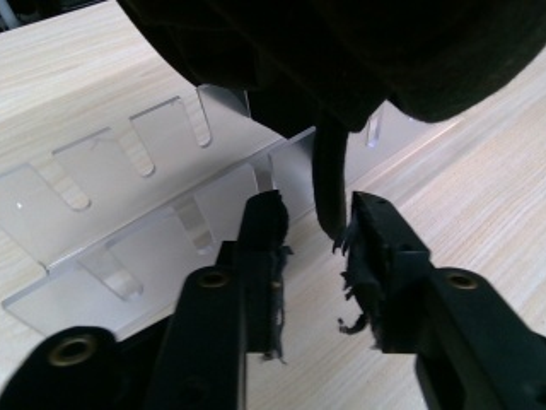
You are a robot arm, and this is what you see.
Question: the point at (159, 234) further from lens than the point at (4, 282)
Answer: no

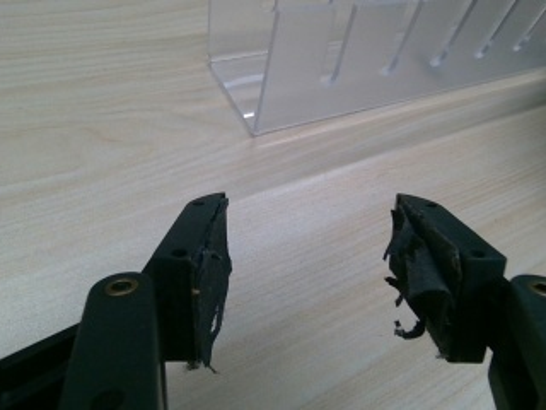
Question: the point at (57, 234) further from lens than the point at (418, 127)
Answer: no

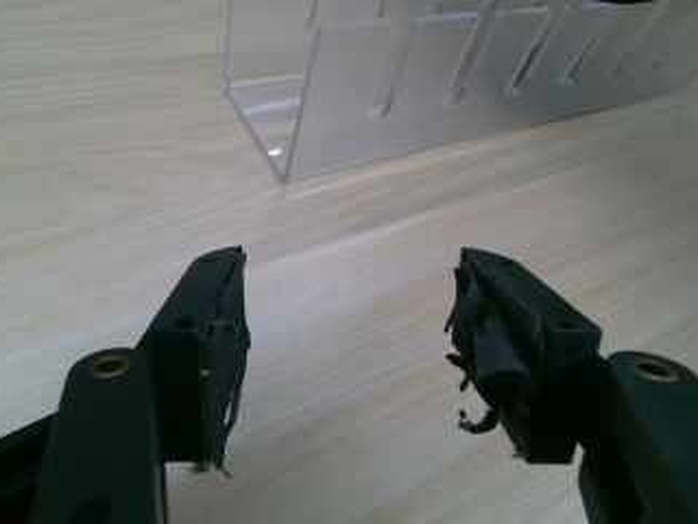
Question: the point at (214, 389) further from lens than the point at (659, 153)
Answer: no

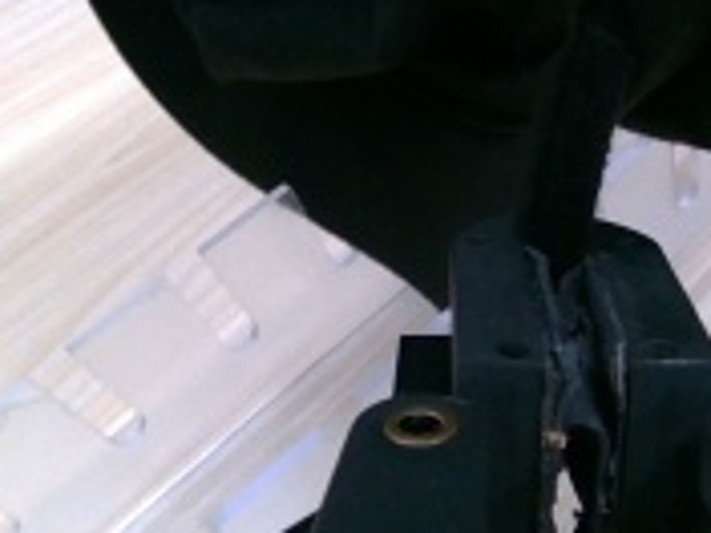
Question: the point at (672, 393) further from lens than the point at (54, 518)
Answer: no

